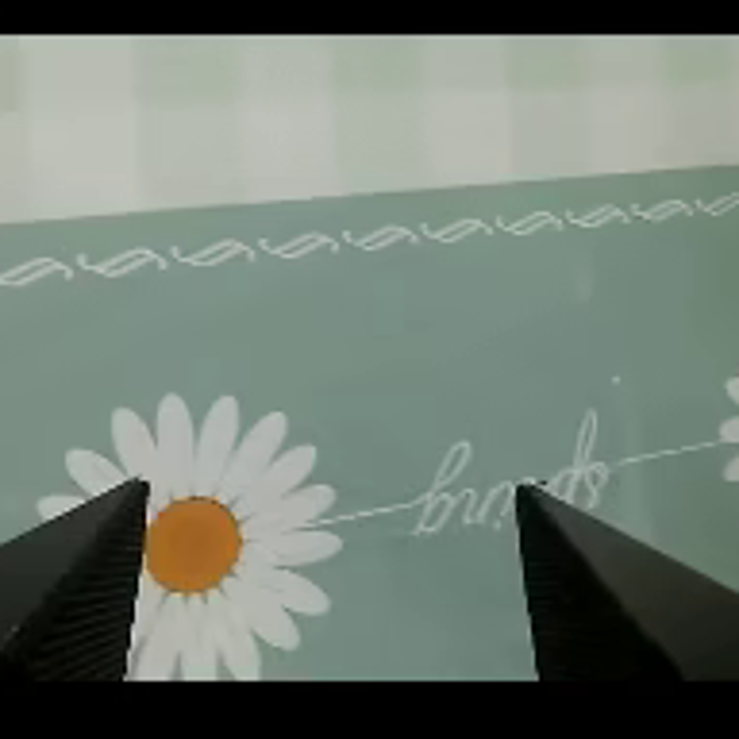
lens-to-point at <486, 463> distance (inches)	15.7
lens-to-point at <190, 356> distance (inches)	13.9
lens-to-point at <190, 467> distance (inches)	13.9
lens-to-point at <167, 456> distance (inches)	13.8
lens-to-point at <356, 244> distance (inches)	14.7
